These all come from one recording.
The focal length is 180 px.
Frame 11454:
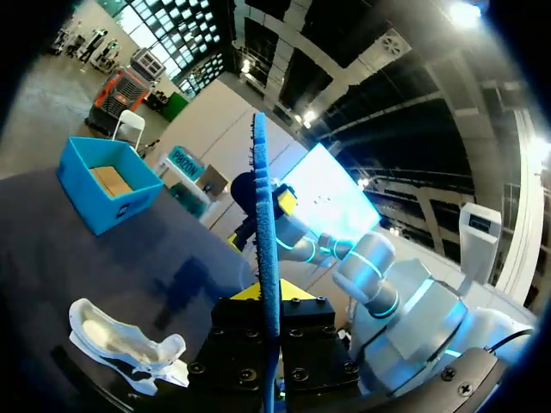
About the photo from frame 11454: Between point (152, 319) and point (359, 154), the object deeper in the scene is point (359, 154).
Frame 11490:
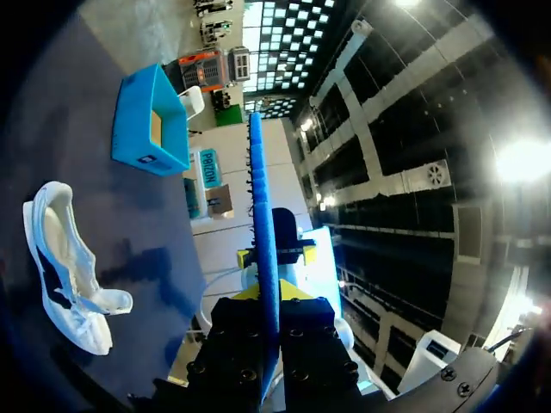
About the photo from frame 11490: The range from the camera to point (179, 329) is 0.50 meters.
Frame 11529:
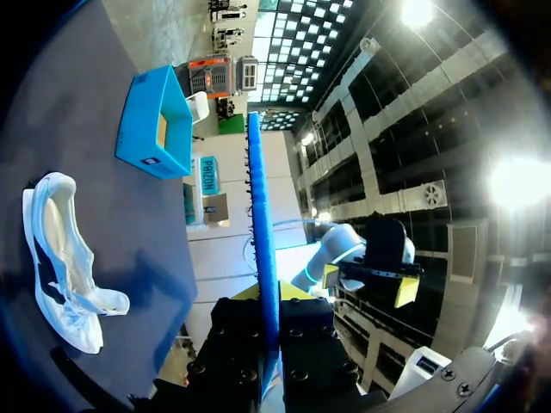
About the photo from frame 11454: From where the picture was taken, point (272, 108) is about 6.42 meters away.
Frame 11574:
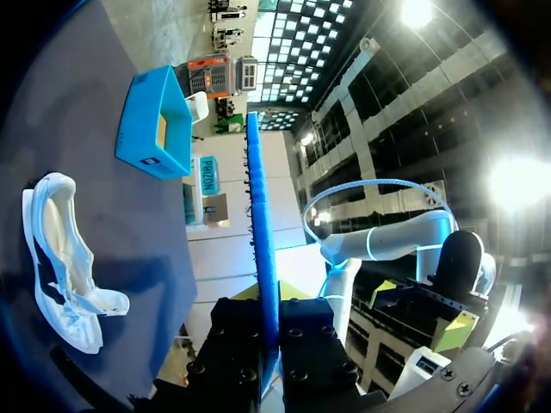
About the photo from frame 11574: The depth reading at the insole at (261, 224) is 0.07 meters.
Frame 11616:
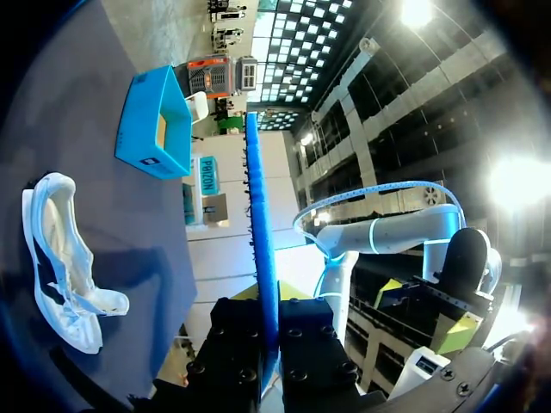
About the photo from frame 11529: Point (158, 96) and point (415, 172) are 4.67 meters apart.
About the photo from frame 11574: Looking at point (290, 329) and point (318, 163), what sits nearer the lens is point (290, 329).
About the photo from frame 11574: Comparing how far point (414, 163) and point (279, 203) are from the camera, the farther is point (414, 163).
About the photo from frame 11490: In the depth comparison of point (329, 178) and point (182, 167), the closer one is point (182, 167).
